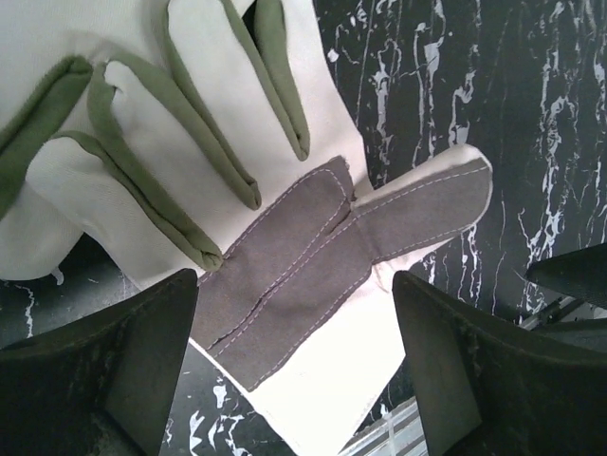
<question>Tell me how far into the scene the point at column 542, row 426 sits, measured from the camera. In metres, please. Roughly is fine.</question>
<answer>It's about 0.06 metres away.</answer>
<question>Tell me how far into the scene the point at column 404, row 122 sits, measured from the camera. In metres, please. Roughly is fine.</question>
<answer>It's about 0.24 metres away.</answer>
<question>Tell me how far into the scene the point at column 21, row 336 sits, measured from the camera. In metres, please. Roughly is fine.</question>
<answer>It's about 0.15 metres away.</answer>
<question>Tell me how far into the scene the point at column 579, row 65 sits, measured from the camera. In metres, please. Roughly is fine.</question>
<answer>It's about 0.34 metres away.</answer>
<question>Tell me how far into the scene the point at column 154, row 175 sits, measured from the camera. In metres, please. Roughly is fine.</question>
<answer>It's about 0.15 metres away.</answer>
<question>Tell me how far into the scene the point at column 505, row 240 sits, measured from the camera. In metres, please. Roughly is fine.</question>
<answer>It's about 0.33 metres away.</answer>
